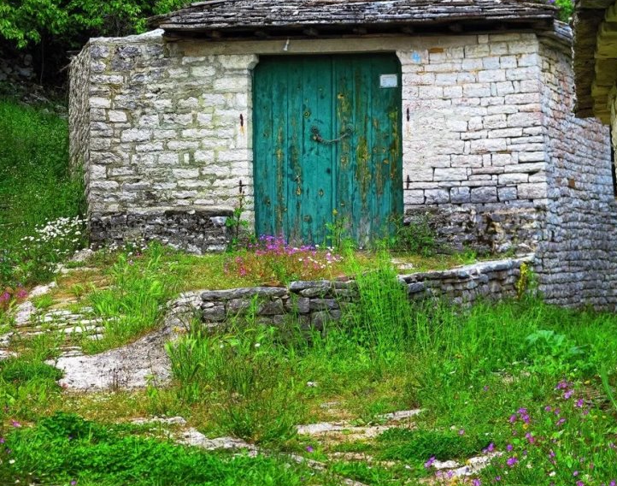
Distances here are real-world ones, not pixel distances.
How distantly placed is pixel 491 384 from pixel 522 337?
159cm

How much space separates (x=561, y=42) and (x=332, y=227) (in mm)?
3515

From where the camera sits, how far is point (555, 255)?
38.2 ft

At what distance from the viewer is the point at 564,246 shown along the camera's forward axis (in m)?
11.9

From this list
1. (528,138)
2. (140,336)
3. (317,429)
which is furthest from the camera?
(528,138)

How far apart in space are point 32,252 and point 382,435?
6605 millimetres

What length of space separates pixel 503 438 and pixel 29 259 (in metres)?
7.20

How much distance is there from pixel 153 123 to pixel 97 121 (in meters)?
0.65

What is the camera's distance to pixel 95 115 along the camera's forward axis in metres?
12.0

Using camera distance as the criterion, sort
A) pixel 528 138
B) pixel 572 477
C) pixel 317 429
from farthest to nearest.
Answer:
pixel 528 138, pixel 317 429, pixel 572 477

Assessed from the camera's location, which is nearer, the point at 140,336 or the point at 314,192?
the point at 140,336

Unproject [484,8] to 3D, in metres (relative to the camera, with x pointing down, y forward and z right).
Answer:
(-2.61, 10.97, 1.97)

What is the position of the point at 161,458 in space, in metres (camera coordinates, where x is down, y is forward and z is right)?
(1.02, 4.89, -0.70)

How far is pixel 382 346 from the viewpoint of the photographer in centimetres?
797

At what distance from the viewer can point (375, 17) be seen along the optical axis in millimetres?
11040

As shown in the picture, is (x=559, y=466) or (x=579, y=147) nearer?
(x=559, y=466)

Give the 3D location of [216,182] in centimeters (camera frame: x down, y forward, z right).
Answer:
(-71, 1185, -107)

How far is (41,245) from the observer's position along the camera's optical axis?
11629 mm

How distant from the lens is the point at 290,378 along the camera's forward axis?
6966 mm

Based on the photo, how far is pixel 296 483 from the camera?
181 inches

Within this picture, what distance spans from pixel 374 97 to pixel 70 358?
213 inches

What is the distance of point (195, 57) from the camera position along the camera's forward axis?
1189cm

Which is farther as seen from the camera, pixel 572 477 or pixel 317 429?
pixel 317 429
